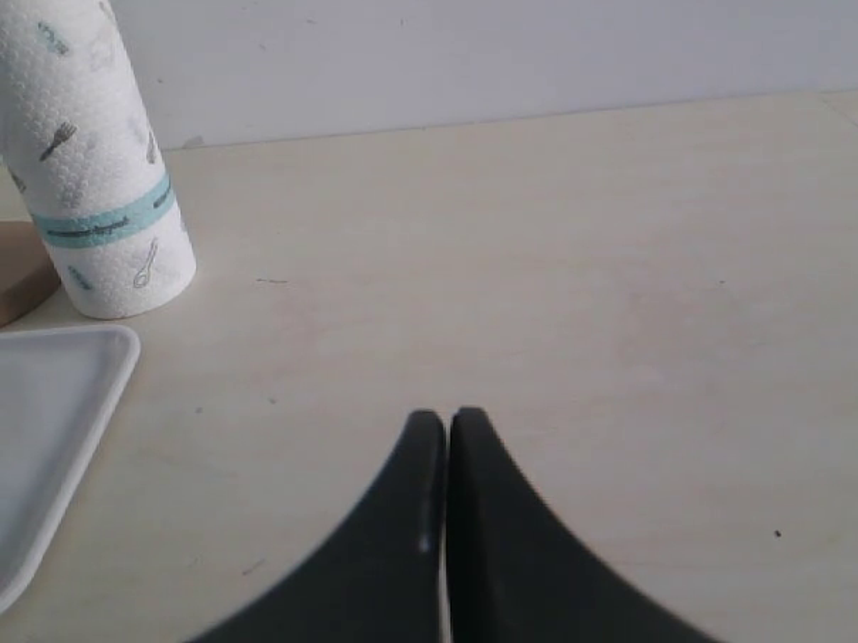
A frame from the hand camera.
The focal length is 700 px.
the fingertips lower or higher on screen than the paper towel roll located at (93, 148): lower
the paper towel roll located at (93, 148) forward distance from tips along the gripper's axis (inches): 11.6
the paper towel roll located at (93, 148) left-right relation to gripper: left
